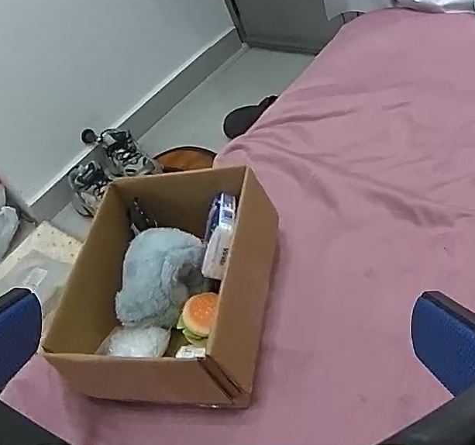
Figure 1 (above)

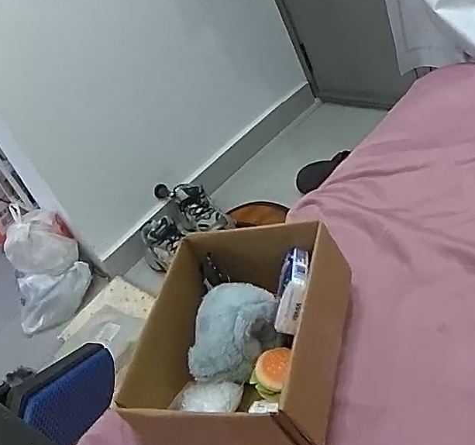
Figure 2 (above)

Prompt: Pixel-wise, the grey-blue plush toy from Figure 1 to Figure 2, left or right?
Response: right

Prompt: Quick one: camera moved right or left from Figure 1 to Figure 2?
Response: left

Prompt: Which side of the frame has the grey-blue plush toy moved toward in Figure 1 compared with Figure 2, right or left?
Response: left

